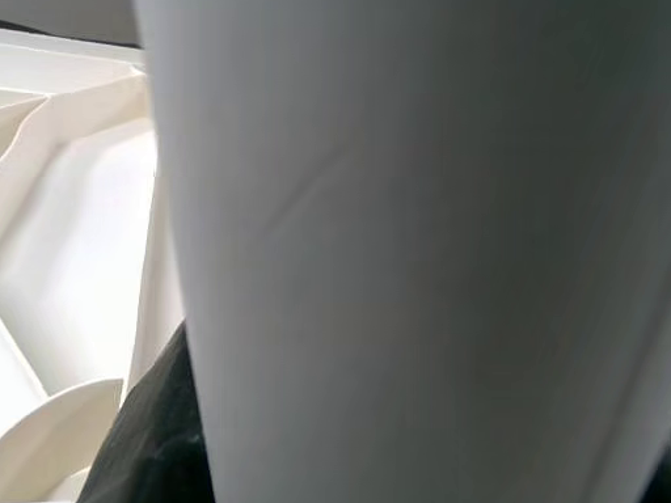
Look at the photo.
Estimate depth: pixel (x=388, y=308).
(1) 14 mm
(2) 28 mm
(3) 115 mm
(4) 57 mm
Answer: 4
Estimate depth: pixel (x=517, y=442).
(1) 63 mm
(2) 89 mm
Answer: 1
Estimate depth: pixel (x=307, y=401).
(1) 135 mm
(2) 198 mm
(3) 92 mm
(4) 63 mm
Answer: 4
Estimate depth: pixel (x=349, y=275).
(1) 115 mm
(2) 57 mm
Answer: 2
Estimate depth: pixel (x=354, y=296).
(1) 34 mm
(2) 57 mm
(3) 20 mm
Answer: 2
